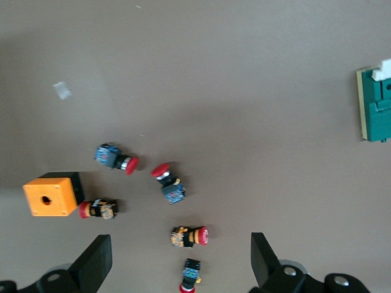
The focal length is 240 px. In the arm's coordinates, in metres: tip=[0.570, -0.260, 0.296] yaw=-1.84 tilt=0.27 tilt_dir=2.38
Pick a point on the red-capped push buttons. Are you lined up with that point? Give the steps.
Red-capped push buttons: pixel (168, 183)
Spot straight below the gripper: (212, 131)
Gap right in the image ≈ -0.086 m
Gap up in the image ≈ -0.103 m
Image right, in the arm's axes = (cos(yaw), sin(yaw)) = (cos(-1.84), sin(-1.84)) = (-0.266, -0.964)
Image up, in the arm's axes = (-sin(yaw), cos(yaw)) = (0.964, -0.266)
Move = gap right * image right + gap up * image up = -0.086 * (-0.266, -0.964) + (-0.103) * (0.964, -0.266) = (-0.076, 0.110) m
Goal = tip + move = (0.570, -0.260) + (-0.076, 0.110) = (0.494, -0.150) m
Distance to move = sqrt((-0.076)^2 + 0.110^2) = 0.134 m
Lined up (within 0.02 m)? 0.134 >= 0.02, so no
